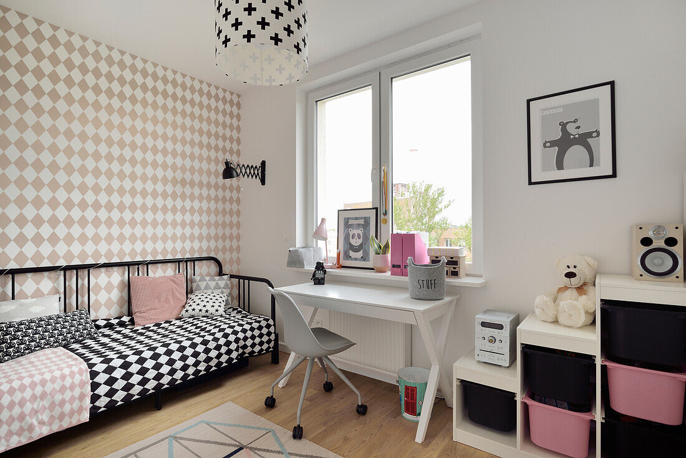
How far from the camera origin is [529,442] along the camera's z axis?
1854mm

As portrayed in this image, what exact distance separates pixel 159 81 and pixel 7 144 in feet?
4.22

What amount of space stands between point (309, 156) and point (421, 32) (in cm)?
141

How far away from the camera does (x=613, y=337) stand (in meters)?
1.60

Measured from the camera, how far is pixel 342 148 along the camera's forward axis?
3273mm

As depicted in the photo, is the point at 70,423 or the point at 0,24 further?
the point at 0,24

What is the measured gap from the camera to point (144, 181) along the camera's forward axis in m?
3.19

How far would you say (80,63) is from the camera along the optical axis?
2.79 metres

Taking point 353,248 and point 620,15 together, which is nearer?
point 620,15

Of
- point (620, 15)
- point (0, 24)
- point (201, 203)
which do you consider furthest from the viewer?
point (201, 203)

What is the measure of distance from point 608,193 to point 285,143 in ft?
8.50

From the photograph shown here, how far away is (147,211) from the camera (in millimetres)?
3203

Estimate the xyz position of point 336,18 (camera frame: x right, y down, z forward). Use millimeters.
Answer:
(-46, -1467, 2537)

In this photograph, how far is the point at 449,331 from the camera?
245 cm

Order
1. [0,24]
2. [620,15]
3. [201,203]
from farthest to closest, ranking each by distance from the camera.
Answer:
[201,203] → [0,24] → [620,15]

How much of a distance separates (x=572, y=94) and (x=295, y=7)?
1556 millimetres

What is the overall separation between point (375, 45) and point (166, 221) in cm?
237

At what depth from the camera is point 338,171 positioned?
331 cm

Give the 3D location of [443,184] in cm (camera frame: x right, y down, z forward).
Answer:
(73, -33, 265)

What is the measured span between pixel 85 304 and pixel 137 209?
0.84m

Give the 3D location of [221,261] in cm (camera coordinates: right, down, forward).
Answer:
(-126, 34, 375)

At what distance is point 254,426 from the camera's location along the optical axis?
2141 millimetres

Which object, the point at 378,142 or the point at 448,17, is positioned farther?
the point at 378,142
